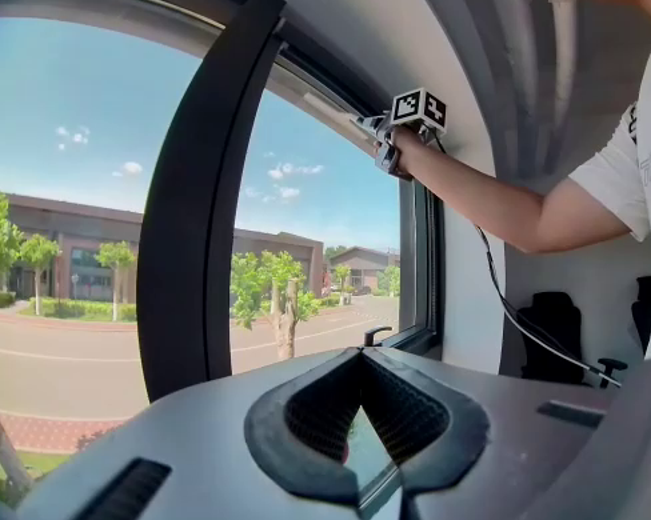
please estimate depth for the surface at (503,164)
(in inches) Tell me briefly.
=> The surface at (503,164) sits 43.5 inches from the camera.
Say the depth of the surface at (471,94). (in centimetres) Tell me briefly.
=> The surface at (471,94) has a depth from the camera of 44.5 centimetres.
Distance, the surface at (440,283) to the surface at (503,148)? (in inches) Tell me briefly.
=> The surface at (440,283) and the surface at (503,148) are 43.8 inches apart.
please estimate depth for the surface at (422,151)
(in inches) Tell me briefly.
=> From the viewpoint of this photo, the surface at (422,151) is 11.9 inches away.
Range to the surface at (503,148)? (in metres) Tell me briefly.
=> The range from the camera to the surface at (503,148) is 0.933 metres.
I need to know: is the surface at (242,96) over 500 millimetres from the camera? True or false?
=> False.
